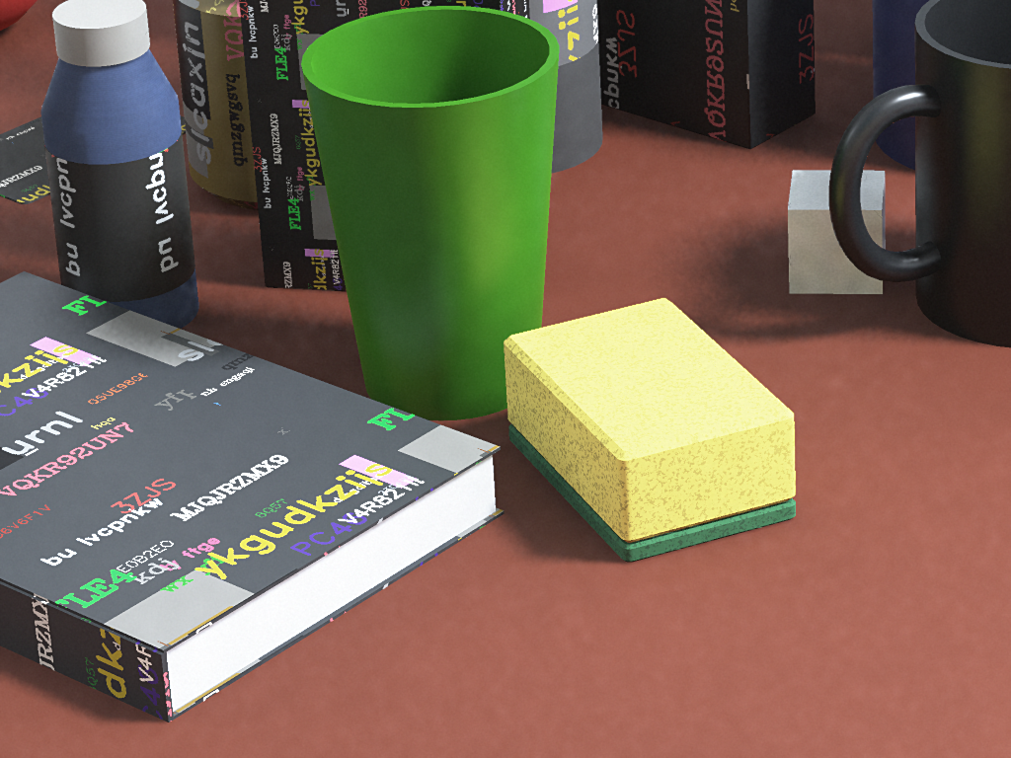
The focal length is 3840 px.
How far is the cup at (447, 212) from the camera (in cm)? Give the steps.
True size: about 6.7 cm
Endpoints: (330, 205), (547, 219)
Size in the image = sqrt((547 - 330)^2 + (219 - 205)^2) = 217 px
Distance from the camera = focal length * true size / size in the image = 3840 * 6.7 / 217 = 118.6 cm
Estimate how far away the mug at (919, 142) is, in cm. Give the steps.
True size: about 9.8 cm
Endpoints: (919, 10), (919, 307)
Size in the image = 307 - 10 = 297 px
Distance from the camera = focal length * true size / size in the image = 3840 * 9.8 / 297 = 126.7 cm
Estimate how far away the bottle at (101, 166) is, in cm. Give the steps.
True size: about 4.4 cm
Endpoints: (47, 172), (183, 157)
Size in the image = sqrt((183 - 47)^2 + (172 - 157)^2) = 137 px
Distance from the camera = focal length * true size / size in the image = 3840 * 4.4 / 137 = 123.3 cm
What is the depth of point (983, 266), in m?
1.22
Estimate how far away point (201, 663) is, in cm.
106.2
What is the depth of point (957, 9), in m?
1.24
